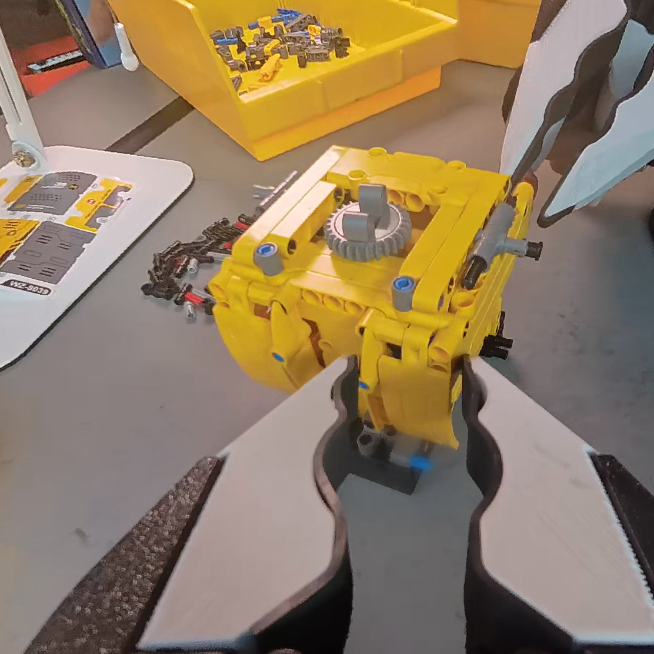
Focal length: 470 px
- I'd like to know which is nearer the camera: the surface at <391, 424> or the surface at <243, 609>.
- The surface at <243, 609>
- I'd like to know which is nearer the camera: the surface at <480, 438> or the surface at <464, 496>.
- The surface at <480, 438>
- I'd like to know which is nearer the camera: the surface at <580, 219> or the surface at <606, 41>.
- The surface at <606, 41>
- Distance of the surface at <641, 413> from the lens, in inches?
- 8.0 in
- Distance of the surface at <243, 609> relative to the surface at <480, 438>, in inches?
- 2.3 in
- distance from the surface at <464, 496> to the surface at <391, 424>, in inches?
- 2.3 in
